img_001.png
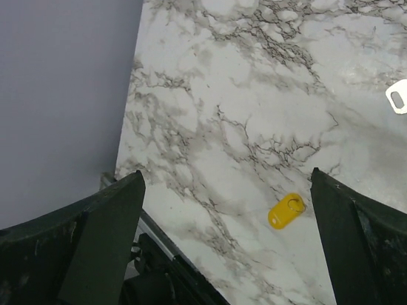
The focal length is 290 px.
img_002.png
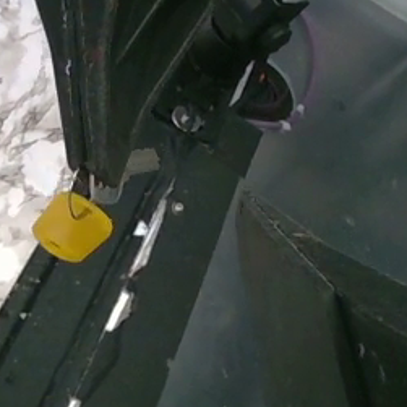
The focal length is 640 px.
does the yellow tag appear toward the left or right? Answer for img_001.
Right.
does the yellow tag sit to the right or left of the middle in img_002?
Left.
